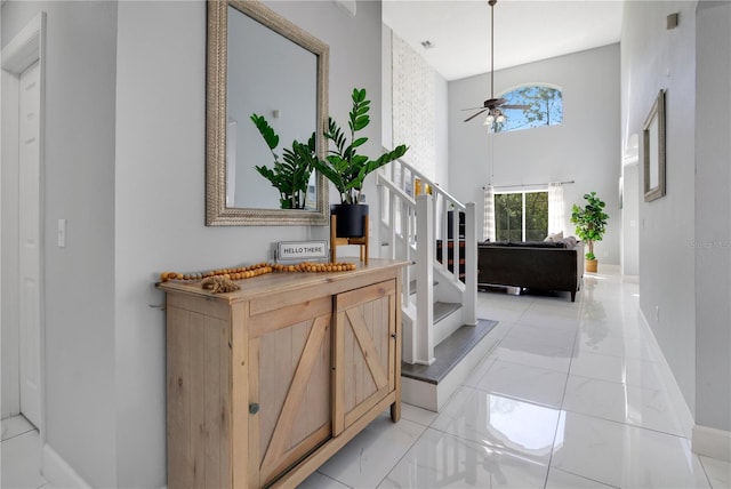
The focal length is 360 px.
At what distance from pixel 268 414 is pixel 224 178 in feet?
3.16

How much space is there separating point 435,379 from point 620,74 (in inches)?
328

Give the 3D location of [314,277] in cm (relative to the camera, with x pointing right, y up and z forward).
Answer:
(-20, -13, 146)

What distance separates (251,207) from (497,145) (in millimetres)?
8482

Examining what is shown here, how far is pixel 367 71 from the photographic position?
248cm

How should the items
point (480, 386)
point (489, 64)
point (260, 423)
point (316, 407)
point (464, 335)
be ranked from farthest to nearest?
point (489, 64), point (464, 335), point (480, 386), point (316, 407), point (260, 423)

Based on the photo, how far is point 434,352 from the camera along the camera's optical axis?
2551mm

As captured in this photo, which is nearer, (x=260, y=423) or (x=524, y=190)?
(x=260, y=423)

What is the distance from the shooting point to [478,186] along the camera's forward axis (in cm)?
920

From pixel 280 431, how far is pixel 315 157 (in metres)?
1.25

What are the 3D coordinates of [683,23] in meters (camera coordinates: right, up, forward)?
(1.75, 1.21, 2.00)

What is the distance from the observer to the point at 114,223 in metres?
1.24

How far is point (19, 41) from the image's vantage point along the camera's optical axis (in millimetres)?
1740

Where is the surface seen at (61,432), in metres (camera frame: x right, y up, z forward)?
(-1.28, -0.79, 1.54)

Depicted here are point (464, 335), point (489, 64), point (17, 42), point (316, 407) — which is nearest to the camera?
point (316, 407)

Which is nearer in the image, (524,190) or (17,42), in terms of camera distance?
(17,42)

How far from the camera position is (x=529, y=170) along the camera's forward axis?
28.1 feet

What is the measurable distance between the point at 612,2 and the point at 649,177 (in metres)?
4.65

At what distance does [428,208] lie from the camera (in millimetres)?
2260

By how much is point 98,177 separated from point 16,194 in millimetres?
1242

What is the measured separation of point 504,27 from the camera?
265 inches

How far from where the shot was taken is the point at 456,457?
1.69 meters

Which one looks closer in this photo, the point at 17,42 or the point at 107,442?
the point at 107,442
